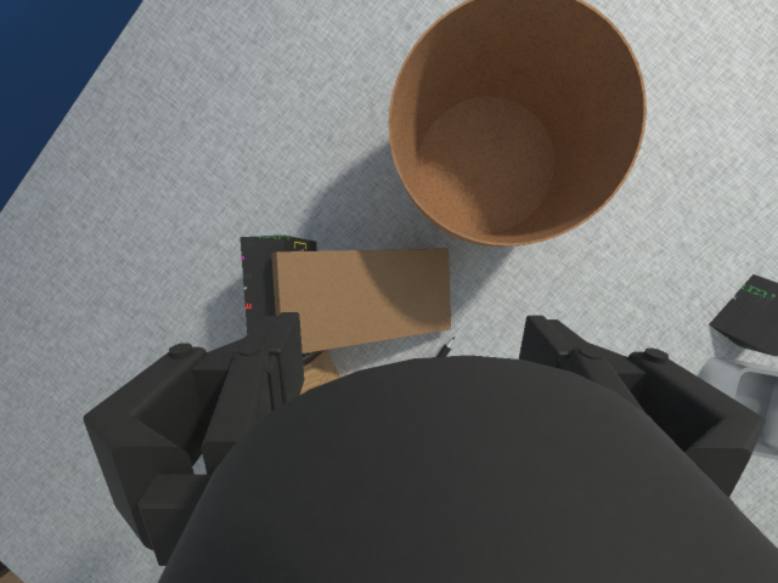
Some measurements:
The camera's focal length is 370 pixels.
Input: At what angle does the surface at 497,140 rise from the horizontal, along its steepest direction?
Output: around 0°
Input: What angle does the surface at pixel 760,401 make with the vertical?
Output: around 90°
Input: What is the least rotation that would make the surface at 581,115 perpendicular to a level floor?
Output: around 9°
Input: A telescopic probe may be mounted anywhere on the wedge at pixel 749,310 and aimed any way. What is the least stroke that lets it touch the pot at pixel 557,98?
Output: around 21 centimetres
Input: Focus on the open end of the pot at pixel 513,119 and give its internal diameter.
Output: around 18 centimetres
